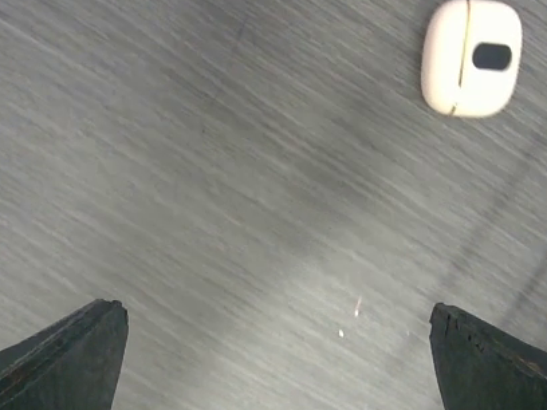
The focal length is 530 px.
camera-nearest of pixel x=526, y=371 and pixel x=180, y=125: Pixel x=526, y=371
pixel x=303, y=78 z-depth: 269 mm
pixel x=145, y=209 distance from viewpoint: 280 mm
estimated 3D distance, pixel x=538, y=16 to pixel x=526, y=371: 232 mm
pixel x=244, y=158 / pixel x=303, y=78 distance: 50 mm
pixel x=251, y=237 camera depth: 281 mm
